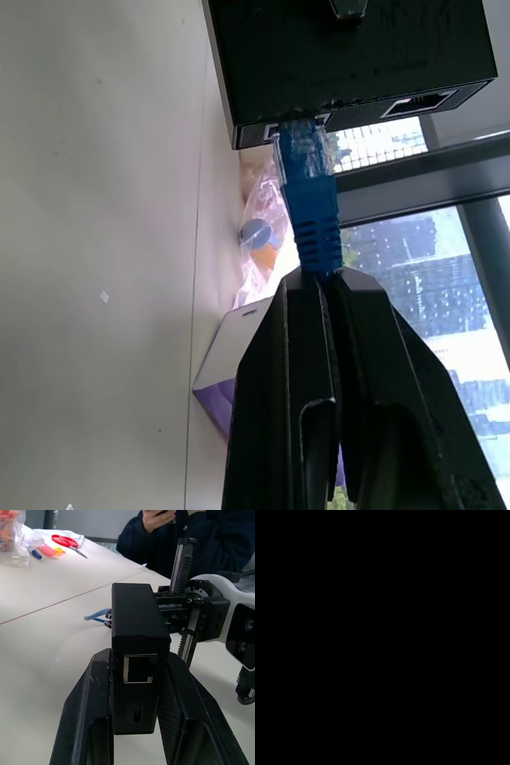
(1) Say the depth of the small black box seen at 135,648. Tell me briefly.
Solution: I'd say 7.4 cm.
(2) How much distance separates the camera from the point at 212,714? Tell me briefly.
Solution: I'd estimate 6.3 cm.
(3) How far off is the point at 30,621 from whoever took this picture? Tell me briefly.
Solution: Roughly 28.5 cm.
(4) Is the point at 114,626 set back farther from the camera than the point at 165,607? Reply YES or NO.
Solution: NO
(5) depth from camera for the point at 192,696
Tell me briefly.
Solution: Roughly 6.7 cm.
